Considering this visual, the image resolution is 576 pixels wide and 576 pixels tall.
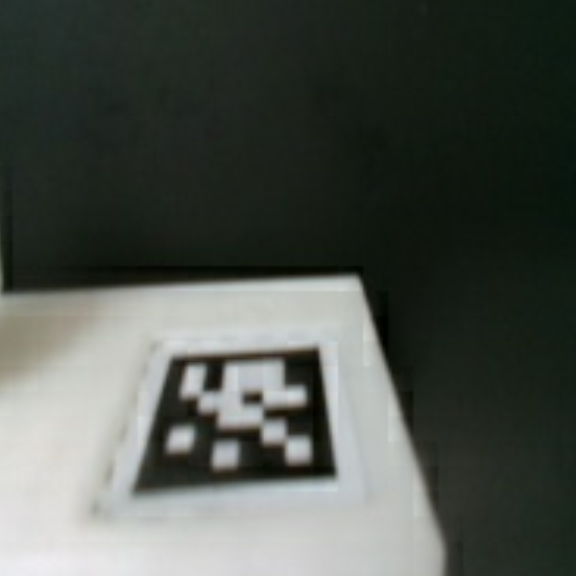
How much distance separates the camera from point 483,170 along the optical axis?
89mm

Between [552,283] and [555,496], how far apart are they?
0.084 feet

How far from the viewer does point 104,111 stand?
8.6 centimetres

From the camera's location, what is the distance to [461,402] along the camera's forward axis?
0.096m

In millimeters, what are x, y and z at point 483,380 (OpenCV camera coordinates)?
(38, 10, 95)

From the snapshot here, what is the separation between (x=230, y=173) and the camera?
8.8 cm

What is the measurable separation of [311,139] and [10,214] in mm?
54

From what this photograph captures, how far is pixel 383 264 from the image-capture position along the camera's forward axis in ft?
0.299

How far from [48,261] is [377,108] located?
6.1 cm

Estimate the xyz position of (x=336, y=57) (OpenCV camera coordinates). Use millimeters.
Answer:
(8, -22, 85)

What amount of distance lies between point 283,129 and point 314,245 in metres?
0.013

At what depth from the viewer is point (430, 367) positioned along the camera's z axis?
95 mm

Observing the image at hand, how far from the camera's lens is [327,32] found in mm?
84

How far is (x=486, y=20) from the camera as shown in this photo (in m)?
0.085

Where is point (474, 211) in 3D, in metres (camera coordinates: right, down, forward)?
(0.034, -0.008, 0.090)

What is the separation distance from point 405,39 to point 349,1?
0.41 inches

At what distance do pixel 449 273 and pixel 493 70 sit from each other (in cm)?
2.1

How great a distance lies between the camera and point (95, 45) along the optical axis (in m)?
0.084
